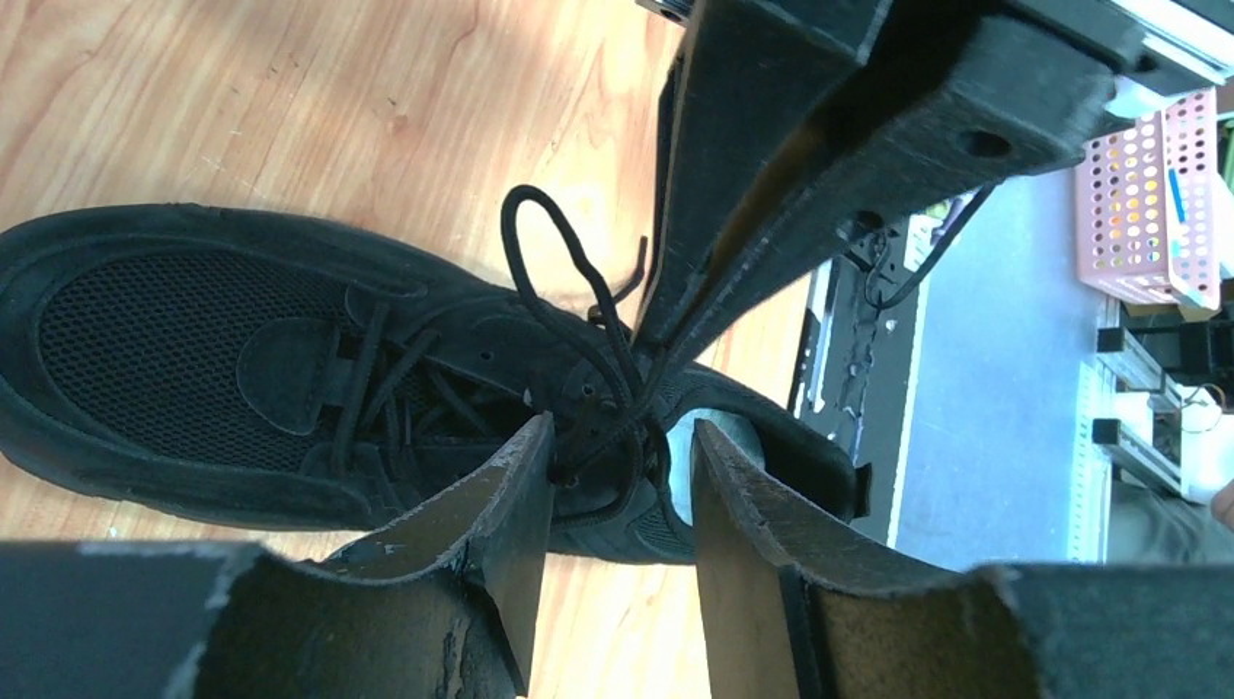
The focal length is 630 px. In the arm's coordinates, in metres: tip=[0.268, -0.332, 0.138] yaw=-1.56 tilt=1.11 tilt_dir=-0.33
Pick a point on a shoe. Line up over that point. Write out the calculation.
Shoe: pixel (268, 372)
Where the gripper would land: (441, 425)
Gap right in the picture ≈ -0.070 m
Gap up in the picture ≈ 0.013 m
Picture right, in the arm's axes = (cos(yaw), sin(yaw)) = (cos(-1.56), sin(-1.56)) = (0.011, -1.000)
Picture up, in the arm's axes = (-sin(yaw), cos(yaw)) = (1.000, 0.011)
Move = gap right × picture right + gap up × picture up = -0.070 × (0.011, -1.000) + 0.013 × (1.000, 0.011) = (0.012, 0.070) m
New position = tip + move = (0.268, -0.332) + (0.012, 0.070) = (0.280, -0.262) m
Length of the move = √(0.012² + 0.070²) = 0.071 m
Lined up before moving (within 0.02 m)? 0.071 ≥ 0.02, so no
